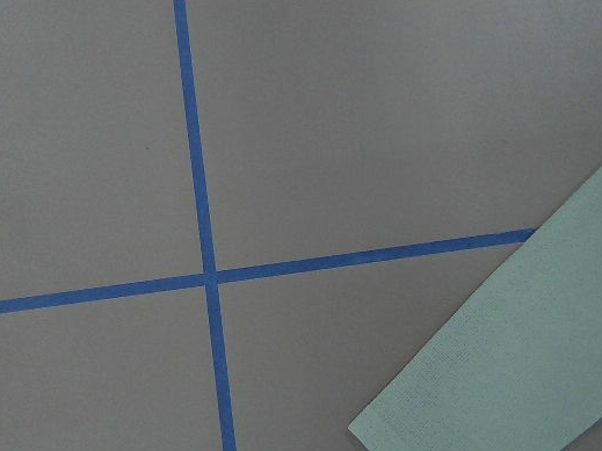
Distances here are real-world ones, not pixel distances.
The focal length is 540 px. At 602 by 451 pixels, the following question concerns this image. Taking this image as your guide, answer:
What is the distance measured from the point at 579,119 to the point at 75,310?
44.2 centimetres

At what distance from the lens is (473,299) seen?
0.430 metres

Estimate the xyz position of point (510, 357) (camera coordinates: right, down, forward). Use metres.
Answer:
(0.165, 0.104, 0.424)

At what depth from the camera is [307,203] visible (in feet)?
1.445

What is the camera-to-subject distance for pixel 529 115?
456 millimetres

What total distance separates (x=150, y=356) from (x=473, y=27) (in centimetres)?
38.5

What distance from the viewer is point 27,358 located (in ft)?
1.369

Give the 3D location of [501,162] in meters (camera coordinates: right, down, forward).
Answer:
(0.167, -0.052, 0.449)

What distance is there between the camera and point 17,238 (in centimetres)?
43.2

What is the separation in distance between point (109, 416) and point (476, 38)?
43.1cm

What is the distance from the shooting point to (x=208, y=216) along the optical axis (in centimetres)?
43.7

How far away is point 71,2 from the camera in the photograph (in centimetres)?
46.3

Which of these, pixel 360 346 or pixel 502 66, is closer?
pixel 360 346

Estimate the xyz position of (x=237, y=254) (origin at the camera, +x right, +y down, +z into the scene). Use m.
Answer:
(-0.051, 0.023, 0.433)

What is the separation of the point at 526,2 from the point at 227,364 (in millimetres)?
399

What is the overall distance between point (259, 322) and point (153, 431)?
0.114 metres

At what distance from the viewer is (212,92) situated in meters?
0.453

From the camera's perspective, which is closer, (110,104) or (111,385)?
(111,385)

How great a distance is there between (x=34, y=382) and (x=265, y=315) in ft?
0.604

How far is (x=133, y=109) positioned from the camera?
1.476ft

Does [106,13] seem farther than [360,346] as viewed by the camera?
Yes
